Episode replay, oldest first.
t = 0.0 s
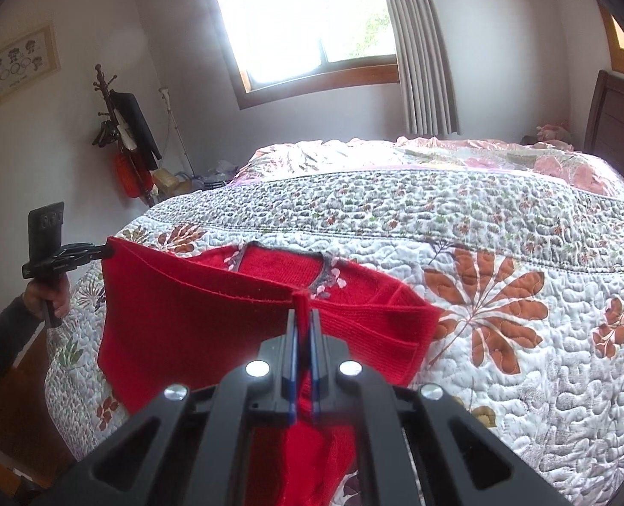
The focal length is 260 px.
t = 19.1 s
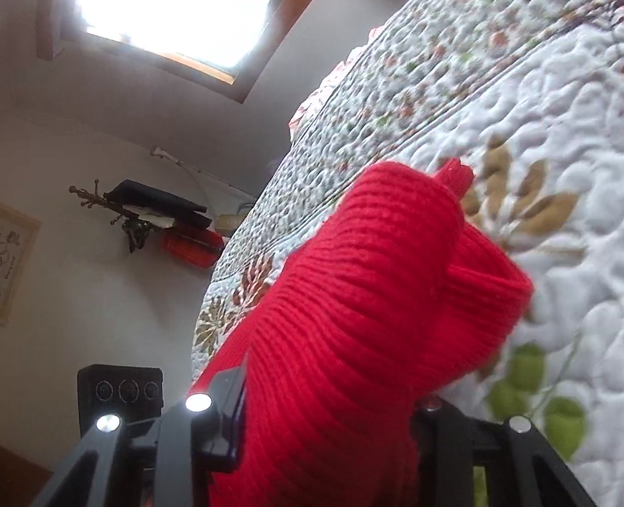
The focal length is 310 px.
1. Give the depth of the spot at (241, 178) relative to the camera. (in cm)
The depth is 279 centimetres.
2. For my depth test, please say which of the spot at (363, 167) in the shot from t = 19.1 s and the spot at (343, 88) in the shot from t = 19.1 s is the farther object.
My answer is the spot at (343, 88) in the shot from t = 19.1 s.
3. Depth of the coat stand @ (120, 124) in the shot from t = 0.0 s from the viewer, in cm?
Estimated at 152 centimetres.
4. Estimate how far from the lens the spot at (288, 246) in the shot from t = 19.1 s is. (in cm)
Around 43 centimetres.
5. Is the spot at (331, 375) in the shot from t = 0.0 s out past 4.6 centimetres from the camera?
yes
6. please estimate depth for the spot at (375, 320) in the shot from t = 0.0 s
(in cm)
The depth is 26 centimetres.
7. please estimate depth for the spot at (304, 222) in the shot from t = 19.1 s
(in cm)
The depth is 40 centimetres.
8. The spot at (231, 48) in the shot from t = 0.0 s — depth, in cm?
That's 167 centimetres.
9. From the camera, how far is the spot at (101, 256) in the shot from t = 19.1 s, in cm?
Looks like 201 centimetres.
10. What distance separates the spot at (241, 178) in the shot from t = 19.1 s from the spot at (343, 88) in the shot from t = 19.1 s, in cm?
Around 257 centimetres, point to point.
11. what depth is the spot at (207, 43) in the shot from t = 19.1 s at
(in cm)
I'd estimate 170 centimetres.
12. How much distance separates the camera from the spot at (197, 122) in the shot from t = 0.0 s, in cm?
About 229 centimetres from the camera.
